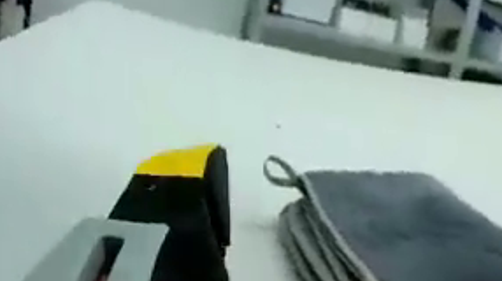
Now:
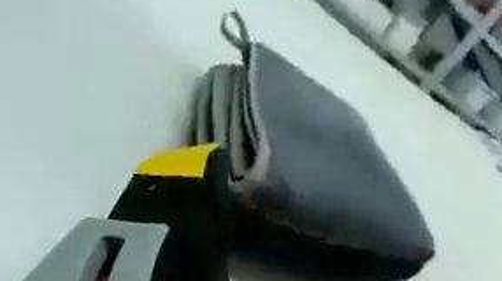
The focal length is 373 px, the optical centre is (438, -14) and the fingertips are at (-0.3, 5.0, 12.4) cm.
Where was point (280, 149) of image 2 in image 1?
[386, 272]
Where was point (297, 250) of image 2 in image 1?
out of view
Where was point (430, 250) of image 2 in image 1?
out of view
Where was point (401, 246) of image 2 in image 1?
out of view
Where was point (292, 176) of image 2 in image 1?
out of view
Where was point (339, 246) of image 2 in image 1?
out of view
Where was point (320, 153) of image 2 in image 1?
[415, 245]
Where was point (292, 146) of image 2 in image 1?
[390, 256]
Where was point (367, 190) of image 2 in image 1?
[469, 249]
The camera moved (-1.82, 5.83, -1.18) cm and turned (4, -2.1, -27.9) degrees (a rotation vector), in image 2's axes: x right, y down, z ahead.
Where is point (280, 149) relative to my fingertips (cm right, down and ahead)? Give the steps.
Same point in image 1: (386, 272)
Lens distortion: too large to triangulate
Estimated depth ≈ 17.6 cm
Right of the camera ≈ -8.6 cm
Down from the camera ≈ 8.9 cm
Offset = (right, down, depth) − fingertips = (-8.6, 8.9, 17.6) − (-0.3, 5.0, 12.4) = (-8.3, 3.9, 5.2) cm
Between the fingers? no
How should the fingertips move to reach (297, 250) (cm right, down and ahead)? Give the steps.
Same point in image 1: out of view, so can't triangulate
Estimated depth ≈ 15.4 cm
Right of the camera ≈ -7.7 cm
Down from the camera ≈ 14.3 cm
Offset = (right, down, depth) − fingertips = (-7.7, 14.3, 15.4) − (-0.3, 5.0, 12.4) = (-7.4, 9.3, 3.0) cm
Between the fingers? no
